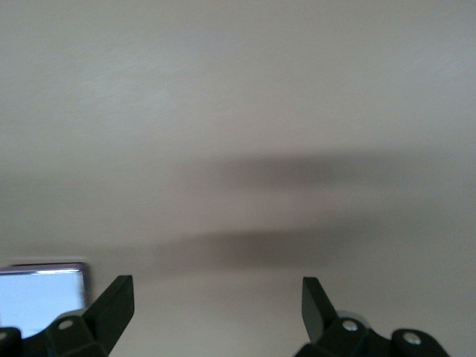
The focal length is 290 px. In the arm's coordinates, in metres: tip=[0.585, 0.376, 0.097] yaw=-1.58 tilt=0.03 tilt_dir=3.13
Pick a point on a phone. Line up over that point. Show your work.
Phone: at (37, 291)
Where the gripper would land: (227, 228)
Offset right in the picture ≈ -0.174 m
Offset up in the picture ≈ -0.055 m
Picture right, in the arm's axes = (cos(yaw), sin(yaw)) = (cos(-1.58), sin(-1.58)) = (-0.009, -1.000)
Picture up, in the arm's axes = (-sin(yaw), cos(yaw)) = (1.000, -0.009)
Move = offset right · picture right + offset up · picture up = -0.174 · (-0.009, -1.000) + (-0.055) · (1.000, -0.009) = (-0.053, 0.174) m
New position = tip + move = (0.585, 0.376) + (-0.053, 0.174) = (0.532, 0.550) m
Distance to move = √((-0.053)² + 0.174²) = 0.182 m
Lined up before moving (within 0.02 m)? 0.182 ≥ 0.02, so no
